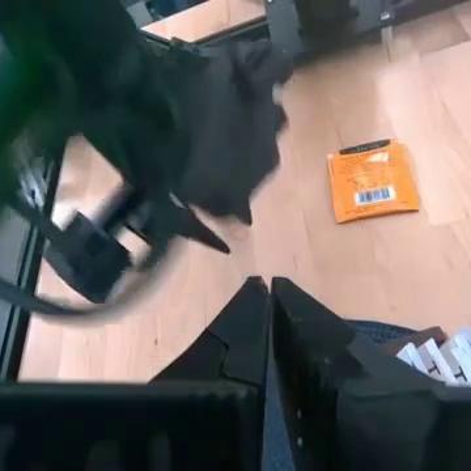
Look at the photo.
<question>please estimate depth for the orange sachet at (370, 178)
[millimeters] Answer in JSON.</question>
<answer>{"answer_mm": 364}</answer>
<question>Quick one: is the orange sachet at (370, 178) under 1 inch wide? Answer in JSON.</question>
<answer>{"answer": false}</answer>
